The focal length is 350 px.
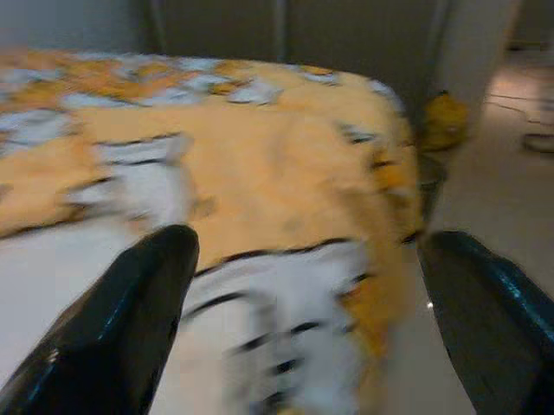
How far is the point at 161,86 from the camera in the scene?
2.590 ft

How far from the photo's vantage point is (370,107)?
0.75 meters

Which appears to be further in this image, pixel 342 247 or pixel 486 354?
pixel 342 247

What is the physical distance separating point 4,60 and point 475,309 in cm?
132.1

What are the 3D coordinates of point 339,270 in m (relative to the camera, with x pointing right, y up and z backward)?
(0.057, -0.060, -0.338)

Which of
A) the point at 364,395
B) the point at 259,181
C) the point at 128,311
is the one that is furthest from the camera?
the point at 259,181

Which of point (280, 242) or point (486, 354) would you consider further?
point (280, 242)

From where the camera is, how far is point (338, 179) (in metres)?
0.41

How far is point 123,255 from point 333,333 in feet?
0.81

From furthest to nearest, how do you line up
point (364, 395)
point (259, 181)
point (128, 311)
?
point (259, 181)
point (364, 395)
point (128, 311)

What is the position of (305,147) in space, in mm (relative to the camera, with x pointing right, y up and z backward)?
(30, 71, -418)

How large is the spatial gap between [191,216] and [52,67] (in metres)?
0.87

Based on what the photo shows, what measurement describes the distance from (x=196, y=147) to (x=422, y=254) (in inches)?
13.86

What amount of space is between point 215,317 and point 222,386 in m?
0.05

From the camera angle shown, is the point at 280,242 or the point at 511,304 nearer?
the point at 511,304

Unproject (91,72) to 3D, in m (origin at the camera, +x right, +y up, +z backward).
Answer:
(-0.483, 0.346, -0.893)

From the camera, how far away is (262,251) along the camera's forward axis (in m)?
0.32

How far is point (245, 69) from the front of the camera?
0.88m

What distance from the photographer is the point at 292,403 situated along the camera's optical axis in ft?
0.80

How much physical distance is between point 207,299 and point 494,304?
24.6cm

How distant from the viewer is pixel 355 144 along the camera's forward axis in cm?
44.3

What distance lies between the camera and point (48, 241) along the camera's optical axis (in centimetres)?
34.5

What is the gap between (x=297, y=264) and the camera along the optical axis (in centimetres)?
32.0
